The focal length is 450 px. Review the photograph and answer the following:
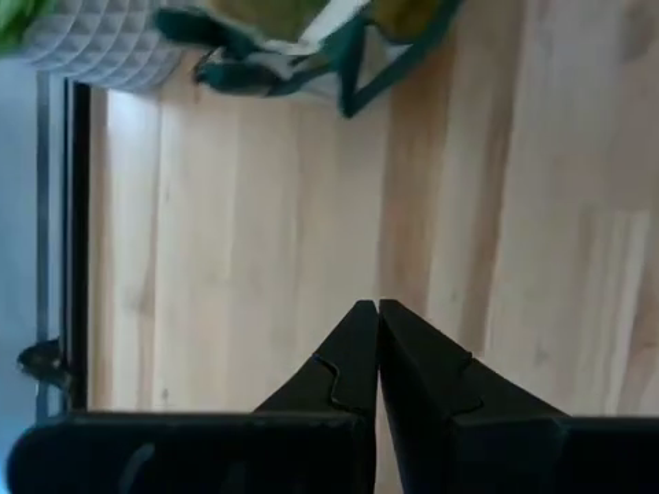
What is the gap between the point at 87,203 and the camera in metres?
0.475

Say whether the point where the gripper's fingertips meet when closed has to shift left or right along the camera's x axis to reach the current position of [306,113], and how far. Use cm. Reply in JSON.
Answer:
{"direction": "left", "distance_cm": 3.0}

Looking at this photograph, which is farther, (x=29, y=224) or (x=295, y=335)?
(x=29, y=224)

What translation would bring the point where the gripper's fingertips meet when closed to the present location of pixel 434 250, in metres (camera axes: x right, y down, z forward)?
(0.067, -0.018, 0.220)

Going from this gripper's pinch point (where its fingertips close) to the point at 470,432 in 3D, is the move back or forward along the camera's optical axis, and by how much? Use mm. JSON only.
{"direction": "back", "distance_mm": 59}

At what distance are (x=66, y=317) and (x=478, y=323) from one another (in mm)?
429

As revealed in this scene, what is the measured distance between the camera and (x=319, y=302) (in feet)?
1.220

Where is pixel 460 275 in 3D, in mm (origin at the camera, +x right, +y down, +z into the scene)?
(96, 21, 323)

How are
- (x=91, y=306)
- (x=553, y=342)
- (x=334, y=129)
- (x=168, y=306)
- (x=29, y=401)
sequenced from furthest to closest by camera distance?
(x=29, y=401) → (x=91, y=306) → (x=168, y=306) → (x=334, y=129) → (x=553, y=342)

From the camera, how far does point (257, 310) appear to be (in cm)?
39.7

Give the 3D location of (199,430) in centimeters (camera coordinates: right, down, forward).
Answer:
(-1.0, 1.4, 3.4)

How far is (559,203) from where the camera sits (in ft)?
0.965

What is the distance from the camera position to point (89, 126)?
18.33 inches

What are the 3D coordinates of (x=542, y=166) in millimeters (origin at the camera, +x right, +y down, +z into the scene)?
(144, -54, 297)

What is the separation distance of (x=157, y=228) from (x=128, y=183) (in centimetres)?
5.8

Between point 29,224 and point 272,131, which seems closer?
point 272,131

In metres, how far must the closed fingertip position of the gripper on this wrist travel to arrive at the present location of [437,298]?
0.234

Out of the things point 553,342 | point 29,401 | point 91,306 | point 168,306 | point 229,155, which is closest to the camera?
point 553,342

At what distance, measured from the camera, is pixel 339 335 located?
0.274 ft

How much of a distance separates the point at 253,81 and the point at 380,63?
65 mm

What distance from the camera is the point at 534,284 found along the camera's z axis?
30.4 cm

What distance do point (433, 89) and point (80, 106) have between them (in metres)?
0.358

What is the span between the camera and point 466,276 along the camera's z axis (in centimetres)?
32.2

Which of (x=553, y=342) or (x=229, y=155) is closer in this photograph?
(x=553, y=342)

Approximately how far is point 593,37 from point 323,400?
0.317m

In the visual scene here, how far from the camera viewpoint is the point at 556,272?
0.297m

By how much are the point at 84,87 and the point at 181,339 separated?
0.910 ft
